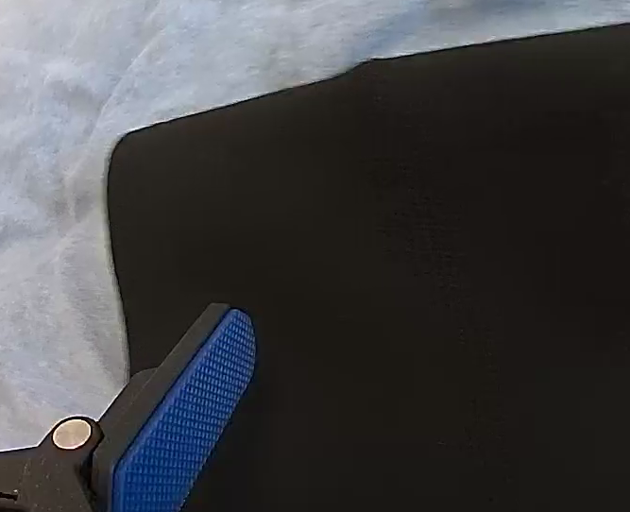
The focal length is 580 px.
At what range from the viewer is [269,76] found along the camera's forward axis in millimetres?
220

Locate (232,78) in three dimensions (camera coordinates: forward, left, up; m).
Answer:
(0.228, 0.036, 0.069)

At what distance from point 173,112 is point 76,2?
0.14 metres

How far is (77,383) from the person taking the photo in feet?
0.72

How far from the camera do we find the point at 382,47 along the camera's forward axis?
202 millimetres

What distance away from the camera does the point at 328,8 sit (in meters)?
0.22

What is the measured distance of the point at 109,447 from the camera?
0.271 feet

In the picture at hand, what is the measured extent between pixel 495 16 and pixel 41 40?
269mm

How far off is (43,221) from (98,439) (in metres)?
0.20

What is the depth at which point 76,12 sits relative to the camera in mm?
304

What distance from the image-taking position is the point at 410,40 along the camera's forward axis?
19.8 cm

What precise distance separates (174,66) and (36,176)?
92mm

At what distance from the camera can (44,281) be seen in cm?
24.2

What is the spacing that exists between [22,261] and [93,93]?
0.289 feet

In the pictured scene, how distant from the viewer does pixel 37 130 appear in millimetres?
278

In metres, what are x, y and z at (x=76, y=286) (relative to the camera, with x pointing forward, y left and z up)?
(0.232, 0.102, -0.017)

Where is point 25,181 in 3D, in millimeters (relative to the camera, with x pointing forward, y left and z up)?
(268, 150, 28)

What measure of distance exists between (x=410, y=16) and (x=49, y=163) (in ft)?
0.61
